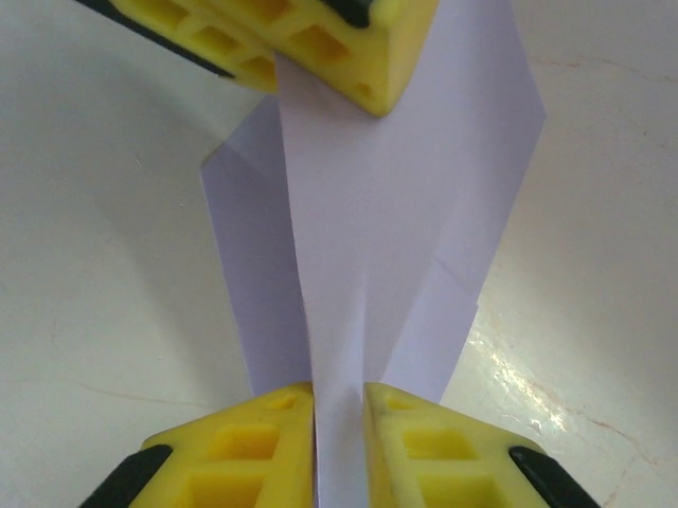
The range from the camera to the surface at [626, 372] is 5.3 inches.
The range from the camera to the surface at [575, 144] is 6.7 inches.
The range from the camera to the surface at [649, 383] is 5.3 inches.
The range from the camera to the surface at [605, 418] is 5.0 inches.
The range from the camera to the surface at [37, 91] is 5.2 inches.
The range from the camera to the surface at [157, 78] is 5.7 inches.
